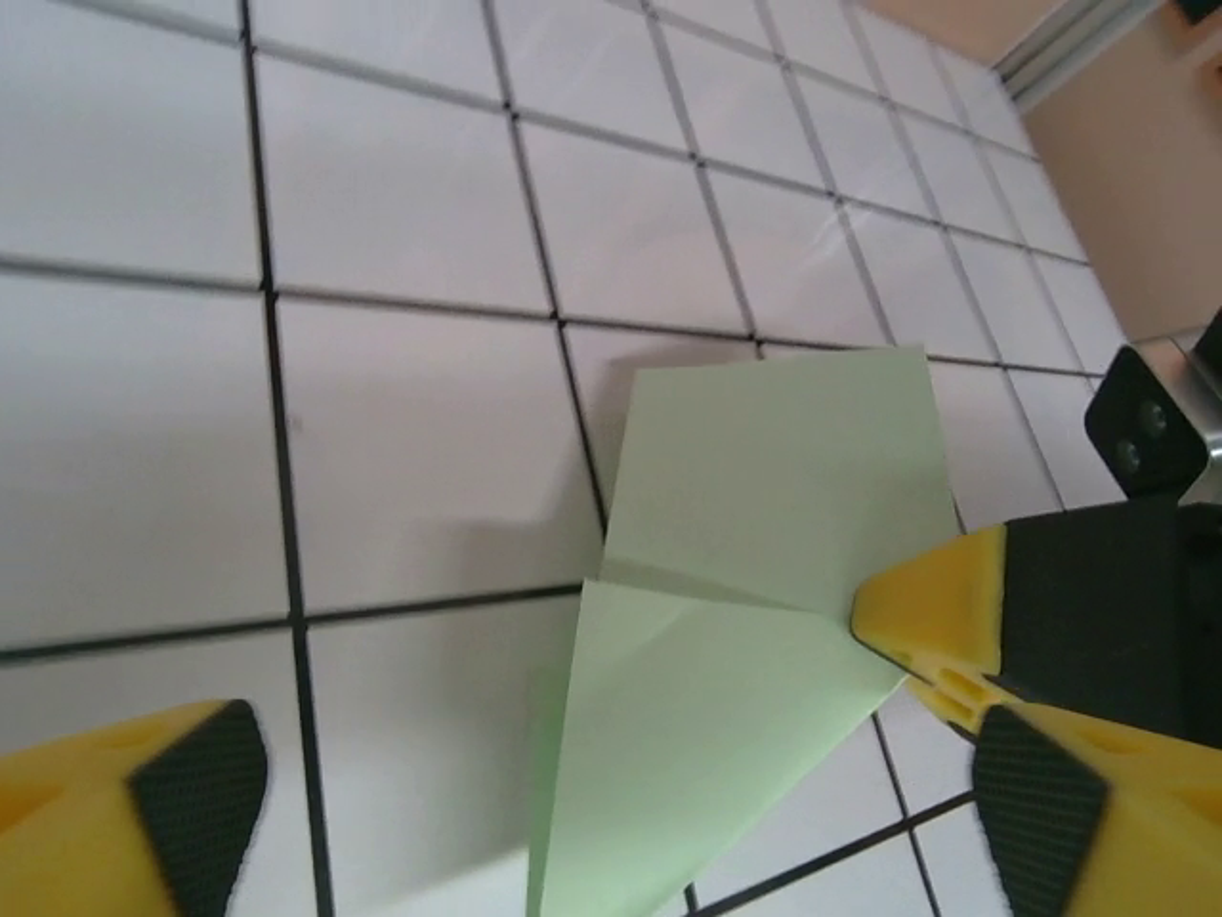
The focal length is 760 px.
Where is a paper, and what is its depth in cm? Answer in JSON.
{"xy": [783, 478], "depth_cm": 22.7}
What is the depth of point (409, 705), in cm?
20.1
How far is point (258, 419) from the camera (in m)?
0.209
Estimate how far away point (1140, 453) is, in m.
0.207
